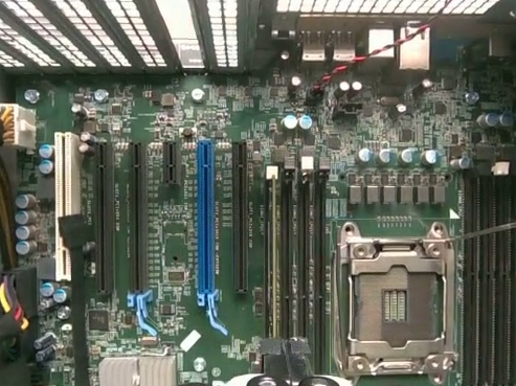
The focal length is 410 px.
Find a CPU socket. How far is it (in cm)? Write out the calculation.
Location: (398, 278)
Edge pixels: (393, 238), (396, 374)
Span in pixels = √((396 - 393)² + (374 - 238)²) = 136 px
Actual span ≈ 8.5 cm
Depth = focal length × actual span / span in pixels = 410 × 8.5 / 136 = 25.6 cm
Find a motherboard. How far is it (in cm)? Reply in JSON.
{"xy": [274, 205], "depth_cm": 23.3}
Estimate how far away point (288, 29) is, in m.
0.228
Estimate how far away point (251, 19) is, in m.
0.181
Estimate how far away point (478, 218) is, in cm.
25.9
